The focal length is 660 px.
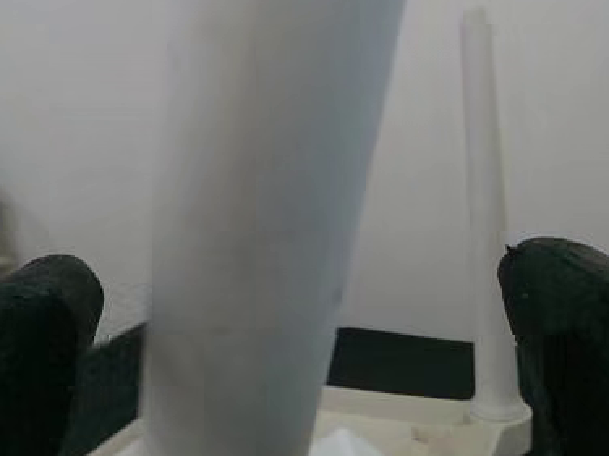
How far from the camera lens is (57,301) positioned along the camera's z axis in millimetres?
83

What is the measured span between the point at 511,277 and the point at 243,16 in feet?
0.184

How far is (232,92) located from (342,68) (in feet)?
0.043

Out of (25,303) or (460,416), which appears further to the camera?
(460,416)

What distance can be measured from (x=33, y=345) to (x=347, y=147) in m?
0.044

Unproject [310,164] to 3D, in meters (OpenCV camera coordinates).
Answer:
(0.001, -0.008, 0.081)

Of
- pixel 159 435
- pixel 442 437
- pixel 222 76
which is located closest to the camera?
pixel 222 76

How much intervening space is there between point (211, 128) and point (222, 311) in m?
0.023

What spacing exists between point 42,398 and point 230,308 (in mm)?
24

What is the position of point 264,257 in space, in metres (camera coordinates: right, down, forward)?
(-0.005, 0.004, 0.081)

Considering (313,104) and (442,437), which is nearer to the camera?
(313,104)

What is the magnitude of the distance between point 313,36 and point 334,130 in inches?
0.47

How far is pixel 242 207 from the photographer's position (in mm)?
79

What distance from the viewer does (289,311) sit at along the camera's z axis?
0.084m

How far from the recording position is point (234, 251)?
0.263ft

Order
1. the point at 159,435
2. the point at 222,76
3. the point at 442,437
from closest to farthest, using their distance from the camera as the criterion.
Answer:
the point at 222,76, the point at 159,435, the point at 442,437

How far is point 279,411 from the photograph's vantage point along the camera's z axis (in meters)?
0.090

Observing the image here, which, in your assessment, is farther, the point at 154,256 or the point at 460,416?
the point at 460,416

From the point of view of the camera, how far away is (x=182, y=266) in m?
0.083

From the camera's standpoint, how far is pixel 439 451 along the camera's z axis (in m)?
0.592

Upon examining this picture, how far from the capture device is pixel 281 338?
3.31 inches

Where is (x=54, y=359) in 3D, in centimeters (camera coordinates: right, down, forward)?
(-3.0, 1.6, 7.9)

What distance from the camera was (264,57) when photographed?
7.4cm
